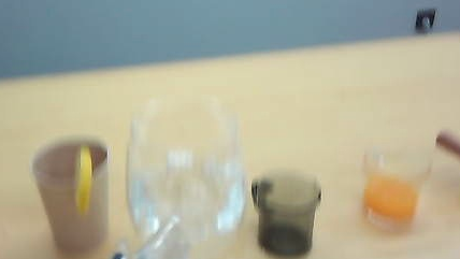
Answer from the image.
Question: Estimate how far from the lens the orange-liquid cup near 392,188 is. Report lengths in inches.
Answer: Close to 18.7in.

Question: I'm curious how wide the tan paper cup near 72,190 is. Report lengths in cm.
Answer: Around 6.0cm, I'd say.

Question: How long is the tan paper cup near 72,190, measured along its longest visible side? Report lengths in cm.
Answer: That's around 10.7cm.

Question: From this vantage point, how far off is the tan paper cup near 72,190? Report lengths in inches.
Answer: Close to 16.5in.

